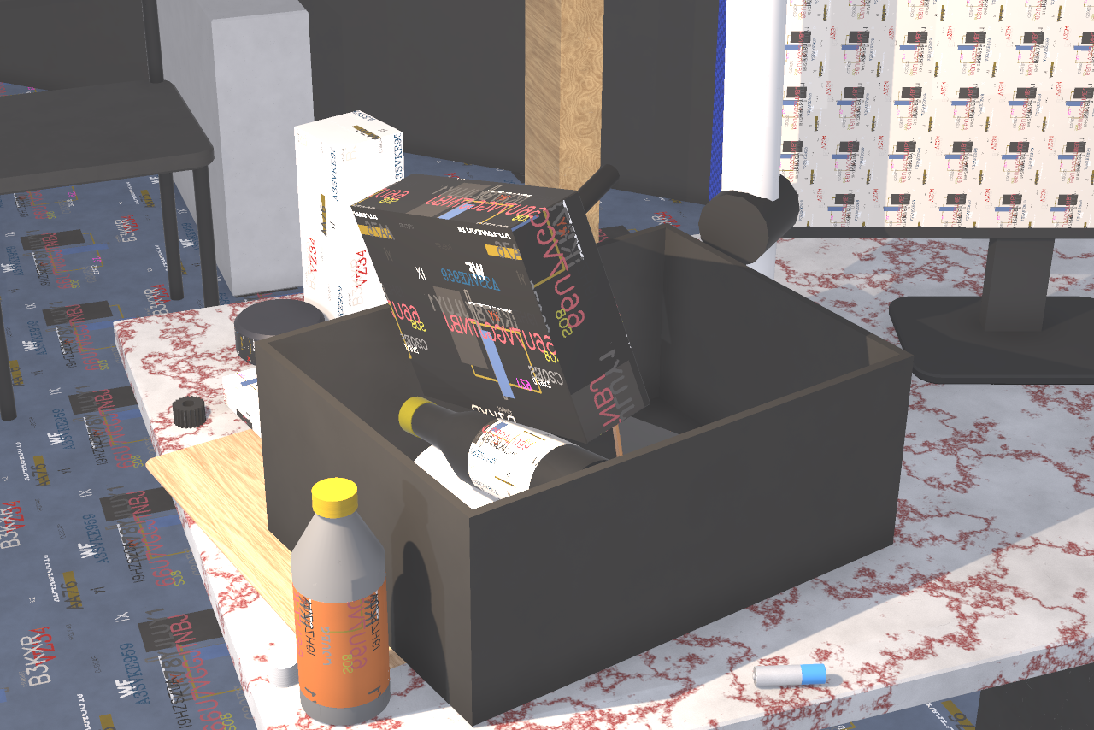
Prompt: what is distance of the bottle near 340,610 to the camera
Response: 1.25 metres

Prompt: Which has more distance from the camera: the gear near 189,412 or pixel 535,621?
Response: The gear near 189,412

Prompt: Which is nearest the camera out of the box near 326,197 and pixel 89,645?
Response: The box near 326,197

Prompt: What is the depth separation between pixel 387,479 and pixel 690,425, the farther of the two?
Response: 0.36 metres

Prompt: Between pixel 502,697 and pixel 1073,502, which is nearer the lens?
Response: Pixel 502,697

